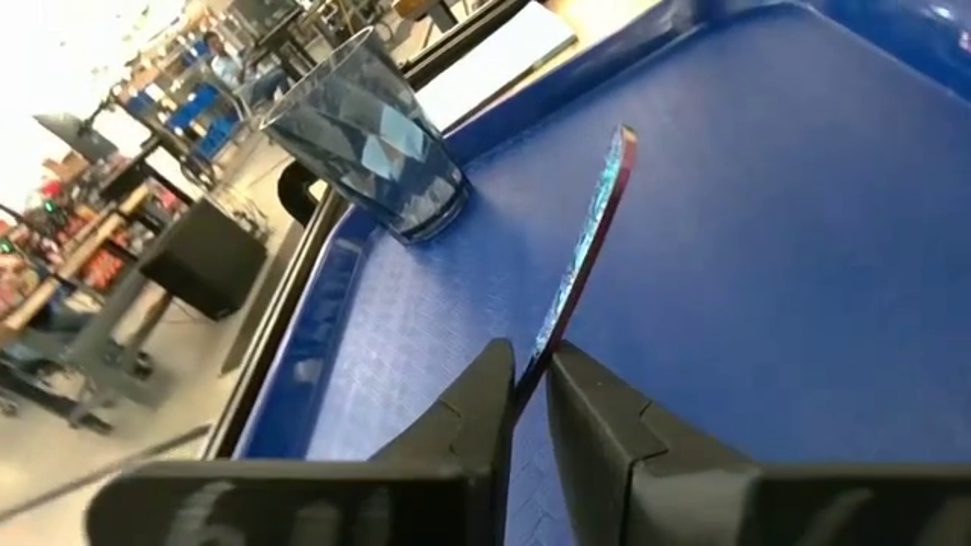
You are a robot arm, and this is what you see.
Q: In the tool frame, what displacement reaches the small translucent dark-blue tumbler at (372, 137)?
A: It's 3.1 in left, 1.4 in up and 7.7 in forward.
